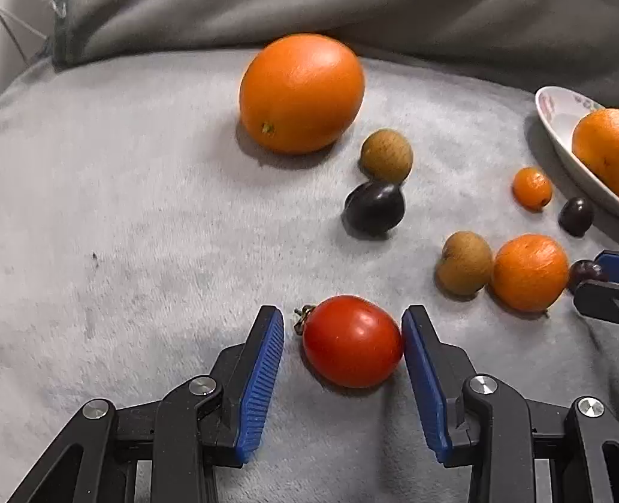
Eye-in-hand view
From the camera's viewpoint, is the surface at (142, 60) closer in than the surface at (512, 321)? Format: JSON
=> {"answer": false}
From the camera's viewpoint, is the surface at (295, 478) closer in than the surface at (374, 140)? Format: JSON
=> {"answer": true}
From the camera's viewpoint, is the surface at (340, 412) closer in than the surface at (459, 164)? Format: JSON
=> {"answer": true}
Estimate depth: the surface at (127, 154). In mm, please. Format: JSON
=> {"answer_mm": 178}
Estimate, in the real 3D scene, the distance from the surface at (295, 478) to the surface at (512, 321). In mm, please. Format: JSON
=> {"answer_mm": 115}
